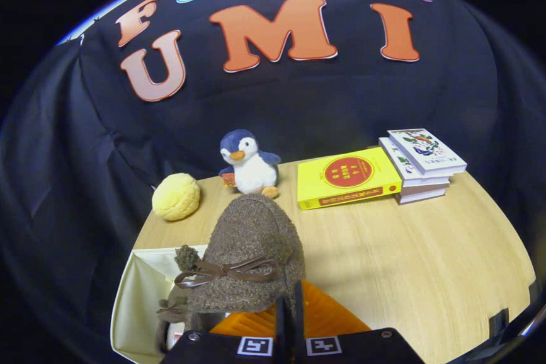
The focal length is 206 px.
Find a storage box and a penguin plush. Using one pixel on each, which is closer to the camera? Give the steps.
Storage box: at (137, 304), depth ≈ 23.8 cm
Penguin plush: at (249, 164), depth ≈ 52.2 cm
Comparison: 23.8 < 52.2
Answer: storage box
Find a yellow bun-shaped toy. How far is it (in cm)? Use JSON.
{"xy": [176, 196], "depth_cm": 52.1}
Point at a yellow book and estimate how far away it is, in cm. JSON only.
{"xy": [347, 179], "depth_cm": 49.9}
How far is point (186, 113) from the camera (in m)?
0.636
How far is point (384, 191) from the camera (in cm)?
46.1
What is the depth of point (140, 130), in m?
0.688
